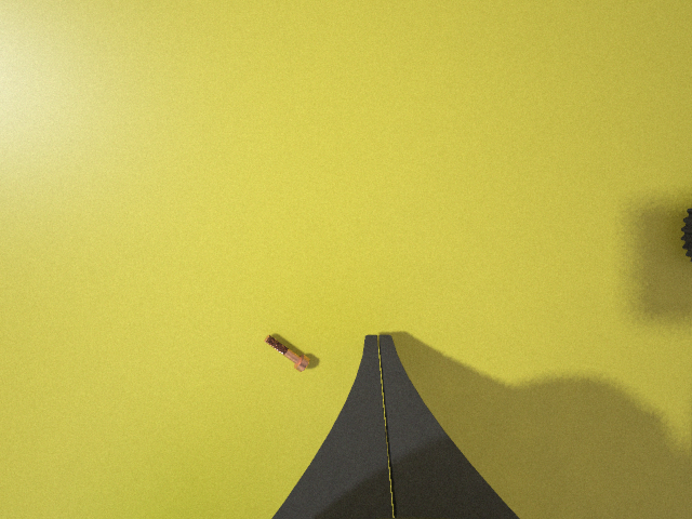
> How far should I advance the hand so its fingertips are level with the spot at pixel <395, 295> in cm?
1.1 centimetres
> Check whether the bolt sits less than 1 centimetre away from the jaw tips. (yes/no)
no
> The spot at pixel <476, 182> - right of the hand or not? (yes/no)
yes
> distance from camera to the spot at pixel <476, 182> in cm?
13.8 centimetres
> If we only count the gripper's forward direction, how far is the spot at pixel <0, 212> from the fingertips in cm?
0.7 centimetres
> Looking down from my wrist, is the spot at pixel <0, 212> off to my left? (yes/no)
yes
